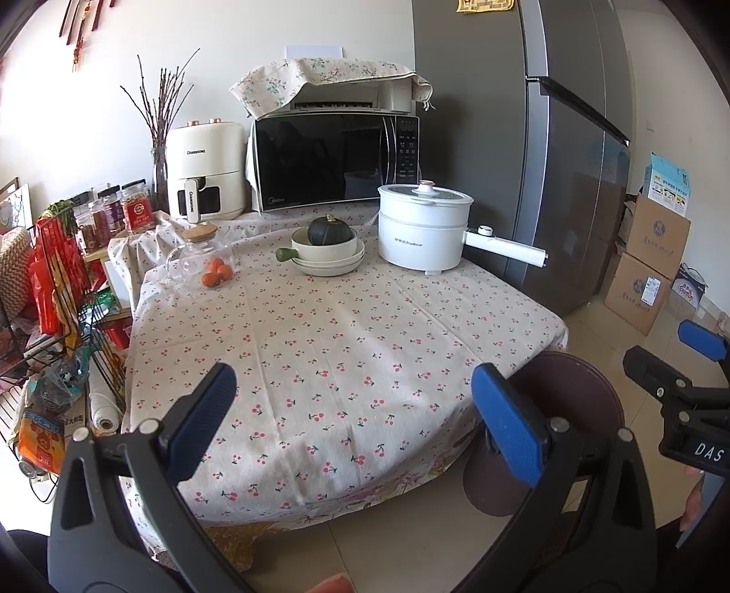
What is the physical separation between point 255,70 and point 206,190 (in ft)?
1.12

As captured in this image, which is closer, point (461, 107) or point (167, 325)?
point (167, 325)

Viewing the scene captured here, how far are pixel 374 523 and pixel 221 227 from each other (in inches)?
30.73

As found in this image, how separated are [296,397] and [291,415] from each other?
0.104ft

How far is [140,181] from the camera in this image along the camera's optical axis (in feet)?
2.10

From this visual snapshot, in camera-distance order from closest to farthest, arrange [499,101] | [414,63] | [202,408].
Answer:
1. [202,408]
2. [499,101]
3. [414,63]

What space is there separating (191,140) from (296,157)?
0.974 ft

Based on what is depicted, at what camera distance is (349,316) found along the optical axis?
48.6cm

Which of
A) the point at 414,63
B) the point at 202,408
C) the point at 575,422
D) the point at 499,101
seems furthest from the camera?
the point at 414,63

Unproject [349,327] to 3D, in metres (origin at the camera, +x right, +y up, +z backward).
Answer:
(-0.005, -0.064, -0.467)

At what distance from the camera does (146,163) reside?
0.69 metres

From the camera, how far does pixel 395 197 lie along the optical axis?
58.0 centimetres

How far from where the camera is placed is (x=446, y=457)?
1.272 ft

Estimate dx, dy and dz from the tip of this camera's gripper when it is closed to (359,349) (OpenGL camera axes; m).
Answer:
(0.011, -0.058, -0.291)

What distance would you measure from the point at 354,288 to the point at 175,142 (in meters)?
0.63

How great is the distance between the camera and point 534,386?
437 millimetres

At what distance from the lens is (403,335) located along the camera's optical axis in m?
0.44

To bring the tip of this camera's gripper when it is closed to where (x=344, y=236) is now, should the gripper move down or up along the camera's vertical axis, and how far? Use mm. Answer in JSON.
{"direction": "up", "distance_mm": 149}

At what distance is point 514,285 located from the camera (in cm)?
69.7

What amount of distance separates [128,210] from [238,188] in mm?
347

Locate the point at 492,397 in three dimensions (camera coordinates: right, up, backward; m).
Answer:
(0.053, -0.041, -0.091)

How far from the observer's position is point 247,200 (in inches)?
30.70

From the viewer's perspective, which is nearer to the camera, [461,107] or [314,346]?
[314,346]

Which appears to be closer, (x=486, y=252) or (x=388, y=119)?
(x=388, y=119)

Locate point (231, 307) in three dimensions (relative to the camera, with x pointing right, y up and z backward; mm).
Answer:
(-234, -37, -509)

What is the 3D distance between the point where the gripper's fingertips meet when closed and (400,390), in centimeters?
23.8

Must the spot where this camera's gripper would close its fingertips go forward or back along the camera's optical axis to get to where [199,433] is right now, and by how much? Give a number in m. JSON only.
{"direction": "back", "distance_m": 0.058}
